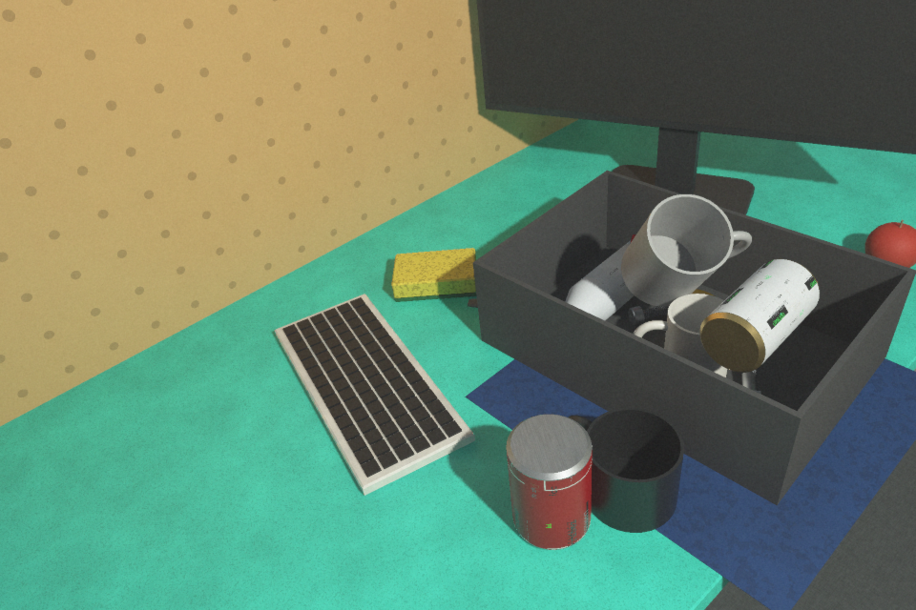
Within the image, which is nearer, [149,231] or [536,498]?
[536,498]

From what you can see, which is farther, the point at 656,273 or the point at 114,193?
the point at 114,193

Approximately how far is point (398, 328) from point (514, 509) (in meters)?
0.345

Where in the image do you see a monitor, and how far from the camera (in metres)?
(709, 74), 0.967 metres

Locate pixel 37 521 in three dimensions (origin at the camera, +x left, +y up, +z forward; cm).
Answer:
(43.9, -22.7, 76.1)

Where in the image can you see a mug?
[634, 457]

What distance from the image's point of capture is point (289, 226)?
1038 millimetres

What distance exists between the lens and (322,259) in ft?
3.577

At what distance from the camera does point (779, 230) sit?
32.49 inches

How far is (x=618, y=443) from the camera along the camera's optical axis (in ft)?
2.386

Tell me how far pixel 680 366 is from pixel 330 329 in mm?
449

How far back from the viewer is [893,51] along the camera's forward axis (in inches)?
33.73

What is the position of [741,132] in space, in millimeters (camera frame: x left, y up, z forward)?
(-387, 236, 994)

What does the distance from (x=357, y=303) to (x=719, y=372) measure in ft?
1.512

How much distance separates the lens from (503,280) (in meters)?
0.811

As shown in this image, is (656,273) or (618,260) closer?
(656,273)

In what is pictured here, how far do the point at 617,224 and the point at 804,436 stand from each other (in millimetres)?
423

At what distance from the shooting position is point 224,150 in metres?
0.924

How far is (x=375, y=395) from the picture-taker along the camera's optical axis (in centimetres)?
83.1
